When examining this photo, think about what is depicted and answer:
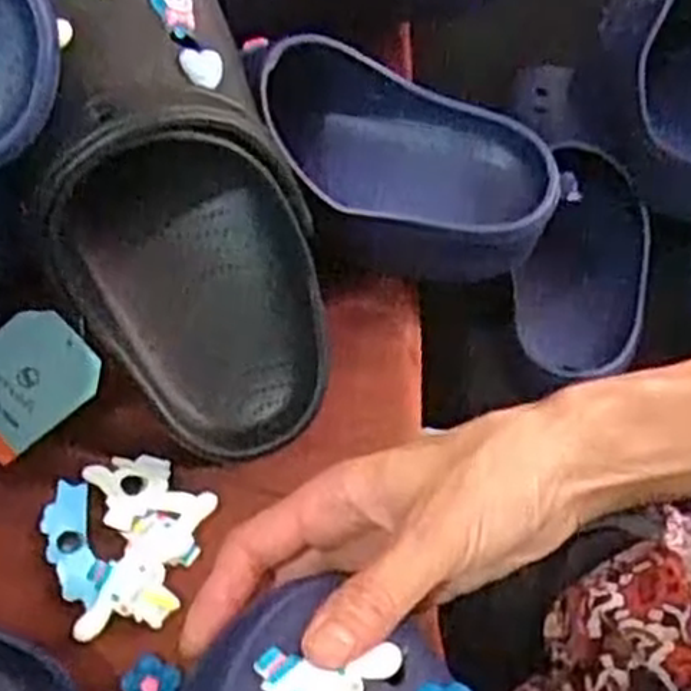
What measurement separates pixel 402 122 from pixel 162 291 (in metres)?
0.167

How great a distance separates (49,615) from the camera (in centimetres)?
44.0

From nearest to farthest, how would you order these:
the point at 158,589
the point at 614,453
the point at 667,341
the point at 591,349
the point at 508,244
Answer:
the point at 614,453
the point at 158,589
the point at 508,244
the point at 591,349
the point at 667,341

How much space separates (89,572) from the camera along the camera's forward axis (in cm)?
44.3

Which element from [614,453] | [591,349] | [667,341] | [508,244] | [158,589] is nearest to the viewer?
[614,453]

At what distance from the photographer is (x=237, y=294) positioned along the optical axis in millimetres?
458

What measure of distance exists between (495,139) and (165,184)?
0.615 ft

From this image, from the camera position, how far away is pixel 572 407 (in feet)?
1.179

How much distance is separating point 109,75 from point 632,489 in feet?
0.805

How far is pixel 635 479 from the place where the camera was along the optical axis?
1.206 ft

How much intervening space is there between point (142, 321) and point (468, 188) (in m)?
0.179

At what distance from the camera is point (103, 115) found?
37.0 centimetres

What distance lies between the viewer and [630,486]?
36.7 cm

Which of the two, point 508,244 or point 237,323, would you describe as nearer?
point 237,323

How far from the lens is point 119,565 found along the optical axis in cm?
44.0

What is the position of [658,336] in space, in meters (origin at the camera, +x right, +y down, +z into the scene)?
(0.224, -0.006, 0.765)

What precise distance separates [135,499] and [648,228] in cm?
39.6

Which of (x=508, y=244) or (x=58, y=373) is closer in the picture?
(x=58, y=373)

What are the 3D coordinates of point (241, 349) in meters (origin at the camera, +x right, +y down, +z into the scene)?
(-0.047, 0.002, 0.463)

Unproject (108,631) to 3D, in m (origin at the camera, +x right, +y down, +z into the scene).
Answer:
(-0.105, 0.127, 0.438)

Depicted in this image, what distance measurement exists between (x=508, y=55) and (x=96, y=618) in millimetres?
545

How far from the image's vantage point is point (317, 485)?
0.359m
